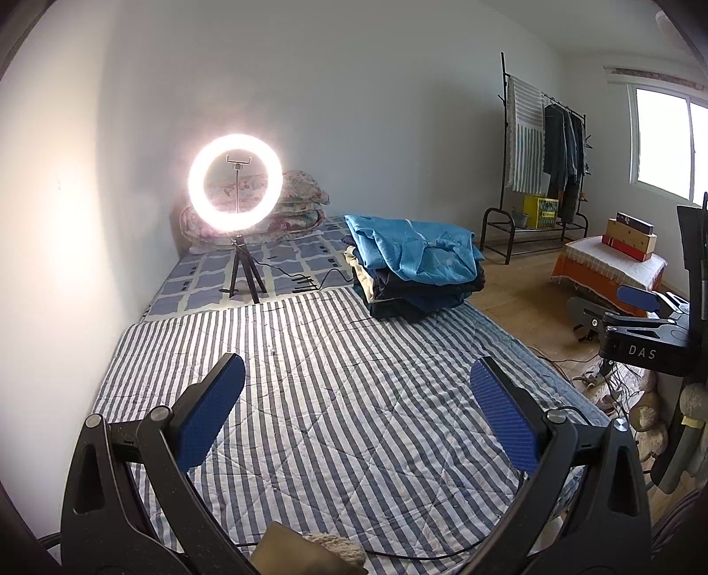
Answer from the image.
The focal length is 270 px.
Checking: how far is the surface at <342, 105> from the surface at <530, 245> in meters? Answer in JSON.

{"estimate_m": 2.17}

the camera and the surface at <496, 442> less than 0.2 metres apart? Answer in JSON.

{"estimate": false}

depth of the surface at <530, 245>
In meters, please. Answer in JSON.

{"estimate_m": 2.32}

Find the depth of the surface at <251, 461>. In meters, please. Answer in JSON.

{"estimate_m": 0.32}

